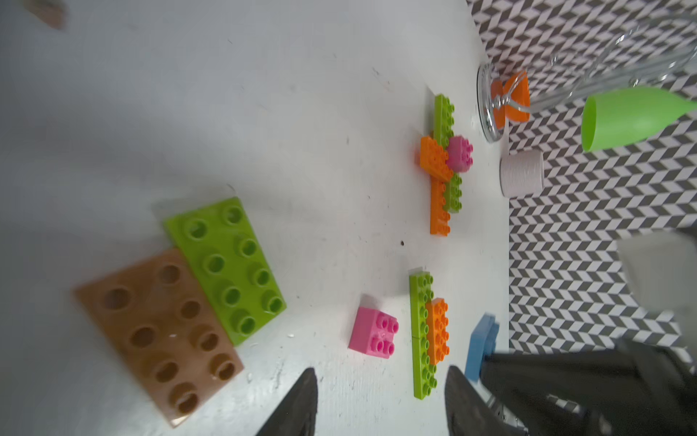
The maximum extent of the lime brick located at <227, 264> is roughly 0.064 m.
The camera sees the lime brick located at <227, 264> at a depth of 0.117 m.
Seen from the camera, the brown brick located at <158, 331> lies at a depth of 0.096 m.
